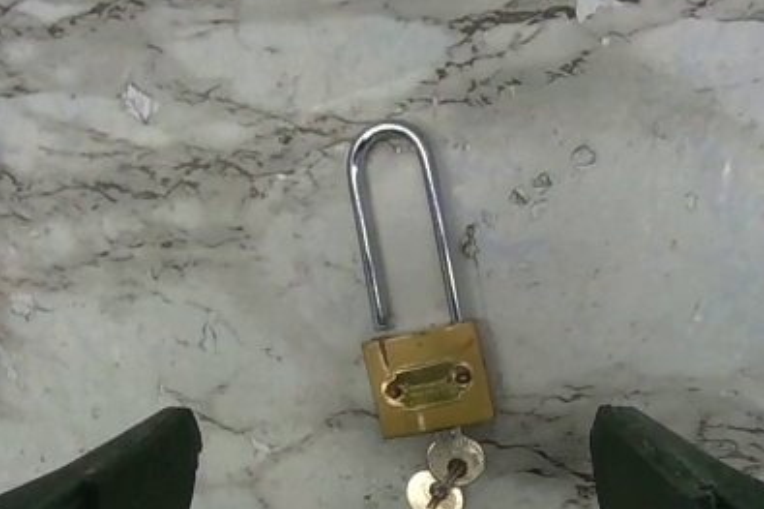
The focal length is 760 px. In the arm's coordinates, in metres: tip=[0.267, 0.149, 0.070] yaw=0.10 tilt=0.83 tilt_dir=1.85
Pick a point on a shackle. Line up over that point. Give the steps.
Shackle: pixel (389, 130)
Going straight down, the gripper lands at: (432, 387)
Error right in the picture ≈ -0.012 m
Error up in the picture ≈ 0.064 m
Picture right, in the arm's axes = (cos(yaw), sin(yaw)) = (cos(0.10), sin(0.10)) = (0.995, 0.100)
Picture up, in the arm's axes = (-sin(yaw), cos(yaw)) = (-0.100, 0.995)
Move = error right × picture right + error up × picture up = -0.012 × (0.995, 0.100) + 0.064 × (-0.100, 0.995) = (-0.018, 0.062) m
Target = tip + move = (0.267, 0.149) + (-0.018, 0.062) = (0.249, 0.211) m
Distance to move = √((-0.018)² + 0.062²) = 0.065 m
Lined up before moving (within 0.02 m)? 0.065 ≥ 0.02, so no
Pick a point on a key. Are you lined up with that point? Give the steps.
Key: pixel (453, 448)
Going straight down, the gripper lands at: (432, 387)
Error right in the picture ≈ 0.003 m
Error up in the picture ≈ -0.017 m
Picture right, in the arm's axes = (cos(yaw), sin(yaw)) = (cos(0.10), sin(0.10)) = (0.995, 0.100)
Picture up, in the arm's axes = (-sin(yaw), cos(yaw)) = (-0.100, 0.995)
Move = error right × picture right + error up × picture up = 0.003 × (0.995, 0.100) + (-0.017) × (-0.100, 0.995) = (0.005, -0.017) m
Target = tip + move = (0.267, 0.149) + (0.005, -0.017) = (0.272, 0.132) m
Distance to move = √(0.005² + (-0.017)²) = 0.018 m
Lined up (within 0.02 m)? 0.018 < 0.02, so yes
